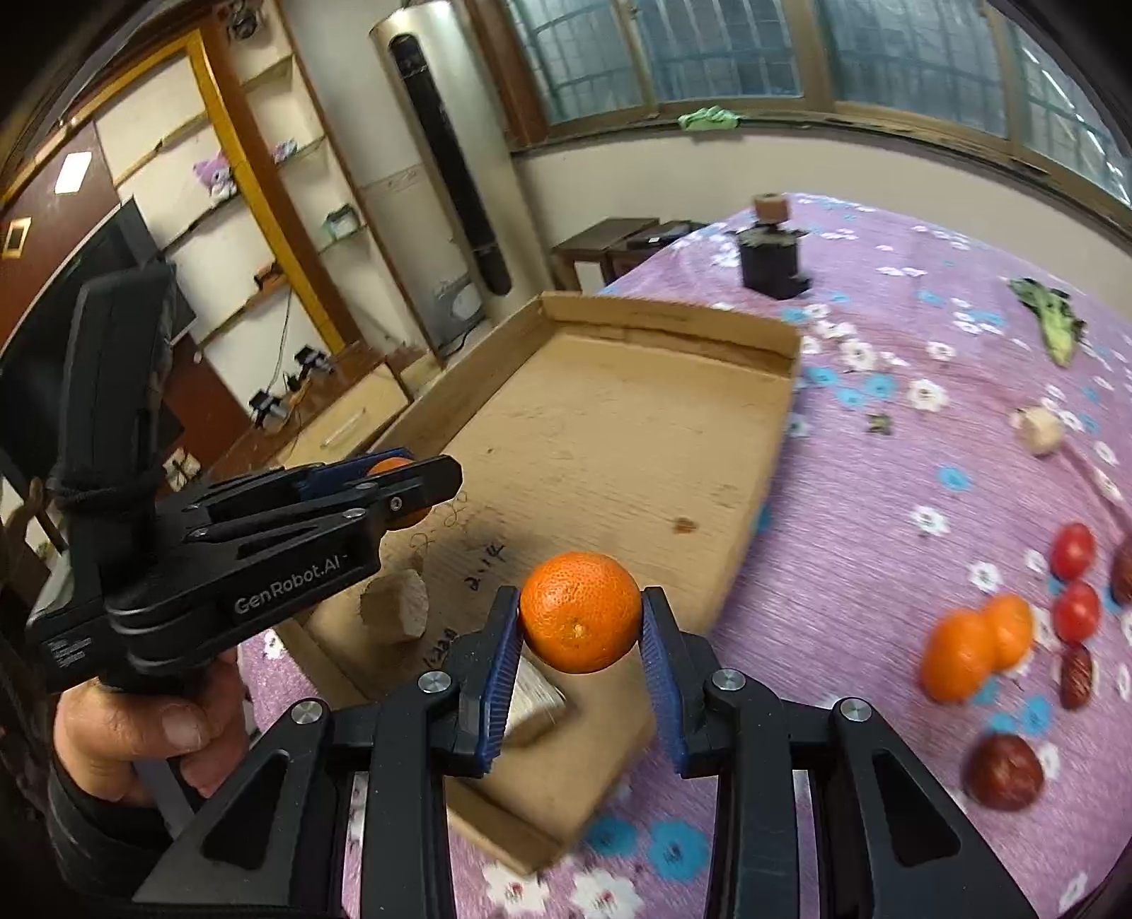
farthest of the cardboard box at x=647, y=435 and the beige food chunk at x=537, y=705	cardboard box
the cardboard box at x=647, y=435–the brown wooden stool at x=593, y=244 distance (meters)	1.374
